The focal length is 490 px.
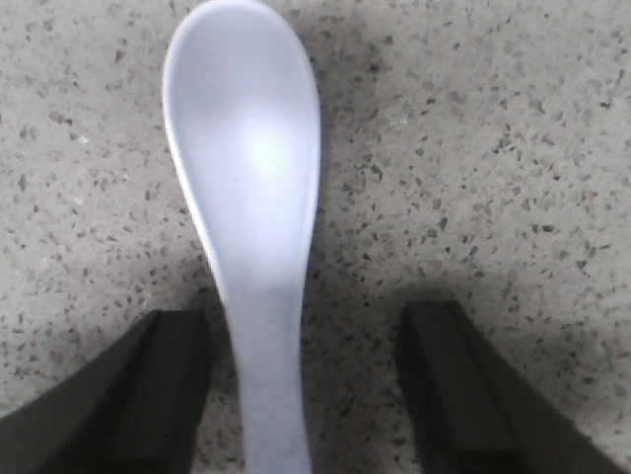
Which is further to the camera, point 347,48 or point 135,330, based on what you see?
point 347,48

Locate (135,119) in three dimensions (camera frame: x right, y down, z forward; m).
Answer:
(-0.048, -0.027, 0.138)

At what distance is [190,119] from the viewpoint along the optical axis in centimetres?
12.5

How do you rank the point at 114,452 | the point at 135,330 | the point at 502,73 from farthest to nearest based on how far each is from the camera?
1. the point at 502,73
2. the point at 135,330
3. the point at 114,452

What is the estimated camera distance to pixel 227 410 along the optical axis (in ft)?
0.450

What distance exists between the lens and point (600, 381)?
0.139 metres

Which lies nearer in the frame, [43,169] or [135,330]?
[135,330]

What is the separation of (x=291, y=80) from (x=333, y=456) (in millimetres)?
104

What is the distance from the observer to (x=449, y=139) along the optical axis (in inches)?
5.56

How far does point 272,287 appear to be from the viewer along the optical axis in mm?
126

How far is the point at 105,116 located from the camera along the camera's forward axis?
0.139 metres

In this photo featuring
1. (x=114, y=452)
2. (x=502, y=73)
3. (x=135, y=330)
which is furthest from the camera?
(x=502, y=73)

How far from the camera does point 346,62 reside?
0.137m

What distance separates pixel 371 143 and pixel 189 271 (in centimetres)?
6.3

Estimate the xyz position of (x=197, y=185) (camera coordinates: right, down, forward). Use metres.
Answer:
(-0.027, -0.008, 0.125)

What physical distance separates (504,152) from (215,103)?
0.271ft

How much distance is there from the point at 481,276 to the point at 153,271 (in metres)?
0.094

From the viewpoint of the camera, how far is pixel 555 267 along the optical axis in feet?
0.460

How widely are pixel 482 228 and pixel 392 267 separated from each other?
28mm

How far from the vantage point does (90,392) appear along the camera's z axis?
80 mm

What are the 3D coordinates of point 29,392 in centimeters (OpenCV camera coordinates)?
(-7.9, 5.0, 14.1)

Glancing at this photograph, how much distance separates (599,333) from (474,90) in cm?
7.8

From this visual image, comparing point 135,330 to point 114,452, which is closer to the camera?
point 114,452
